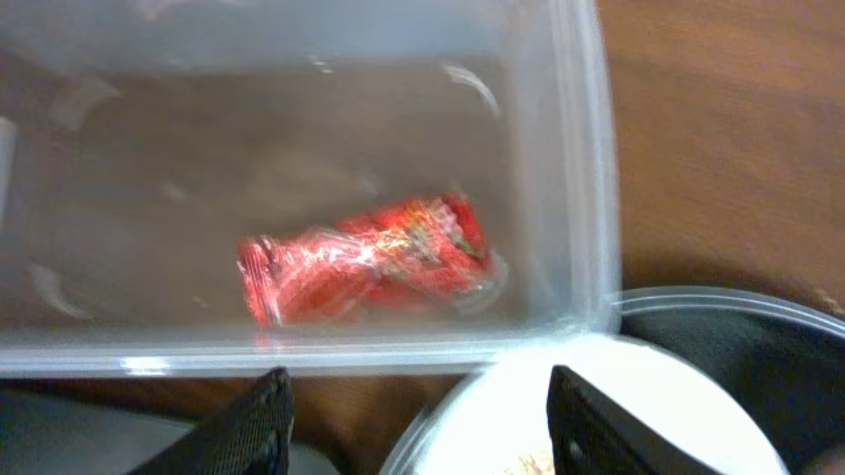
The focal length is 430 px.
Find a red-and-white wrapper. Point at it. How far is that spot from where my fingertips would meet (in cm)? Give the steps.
Where the fingertips would meet: at (420, 390), depth ≈ 9.5 cm
Red-and-white wrapper: at (363, 257), depth ≈ 23.7 cm
Forward = object depth - fingertip depth = 23.7 - 9.5 = 14.2 cm
Right of the fingertips ≈ -3.3 cm
Down from the fingertips ≈ -2.3 cm
Total distance = sqrt(forward^2 + right^2 + down^2) = sqrt(14.2^2 + (-3.3)^2 + (-2.3)^2) = 14.8 cm
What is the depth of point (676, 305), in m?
0.224
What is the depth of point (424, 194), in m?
0.254
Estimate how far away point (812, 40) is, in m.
0.262
